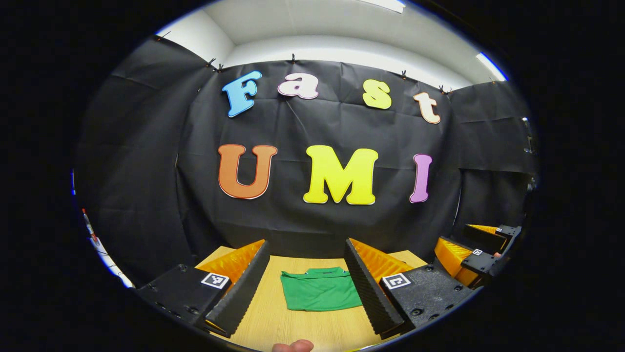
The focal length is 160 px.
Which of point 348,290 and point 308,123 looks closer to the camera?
point 348,290

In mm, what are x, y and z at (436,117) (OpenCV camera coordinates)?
(808, -448, 683)

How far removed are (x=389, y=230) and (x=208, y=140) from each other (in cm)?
107.4

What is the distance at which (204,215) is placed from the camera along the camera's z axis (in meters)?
0.66

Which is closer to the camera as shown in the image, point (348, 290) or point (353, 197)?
point (348, 290)

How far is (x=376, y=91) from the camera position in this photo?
0.73 m

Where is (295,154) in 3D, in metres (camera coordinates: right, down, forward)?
(-0.070, -0.127, 0.705)

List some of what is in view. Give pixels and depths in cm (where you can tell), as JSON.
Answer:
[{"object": "green shirt", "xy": [320, 295], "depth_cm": 40.1}, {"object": "pale wooden bench", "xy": [273, 317]}]

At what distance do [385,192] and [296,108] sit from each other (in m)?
0.65

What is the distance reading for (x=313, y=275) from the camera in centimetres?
52.7

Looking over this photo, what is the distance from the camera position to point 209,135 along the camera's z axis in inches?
26.65

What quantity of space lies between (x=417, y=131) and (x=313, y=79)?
68.1 centimetres

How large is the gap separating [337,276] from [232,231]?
0.55 m

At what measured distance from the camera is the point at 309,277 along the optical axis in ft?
1.69

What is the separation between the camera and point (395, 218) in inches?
26.92

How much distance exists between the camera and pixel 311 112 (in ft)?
2.34

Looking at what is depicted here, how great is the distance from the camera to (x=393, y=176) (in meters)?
0.69
